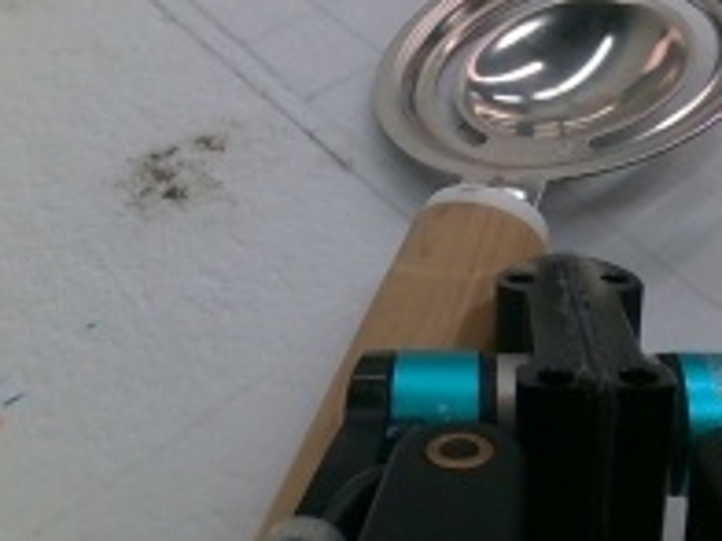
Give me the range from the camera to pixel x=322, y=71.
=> about 0.167 m
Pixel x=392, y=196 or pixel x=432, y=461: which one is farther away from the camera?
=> pixel x=392, y=196
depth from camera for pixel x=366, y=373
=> about 0.082 m
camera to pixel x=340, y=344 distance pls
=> about 0.125 m
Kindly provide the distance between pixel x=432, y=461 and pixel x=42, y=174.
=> about 0.112 m
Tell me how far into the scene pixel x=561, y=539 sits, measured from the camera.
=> about 0.073 m
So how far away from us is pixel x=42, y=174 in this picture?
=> about 0.154 m
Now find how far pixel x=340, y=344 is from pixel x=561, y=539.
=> about 0.058 m
